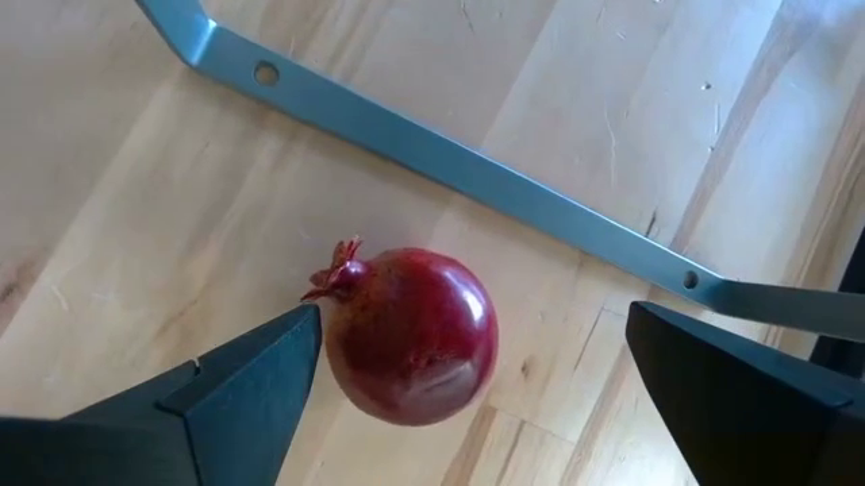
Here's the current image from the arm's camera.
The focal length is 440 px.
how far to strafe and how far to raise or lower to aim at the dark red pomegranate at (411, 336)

Left: 0.018 m, down: 0.001 m.

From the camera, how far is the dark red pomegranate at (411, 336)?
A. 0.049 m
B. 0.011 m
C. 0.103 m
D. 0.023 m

C

